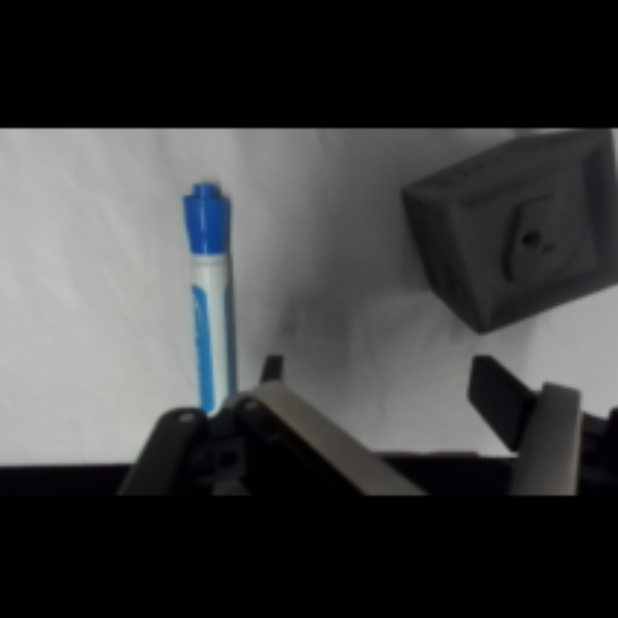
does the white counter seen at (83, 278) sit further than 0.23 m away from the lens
no

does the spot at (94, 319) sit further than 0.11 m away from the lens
yes

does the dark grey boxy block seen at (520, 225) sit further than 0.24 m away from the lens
no

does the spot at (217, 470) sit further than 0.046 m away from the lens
yes

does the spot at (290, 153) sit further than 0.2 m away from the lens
no

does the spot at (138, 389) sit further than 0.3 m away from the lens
no

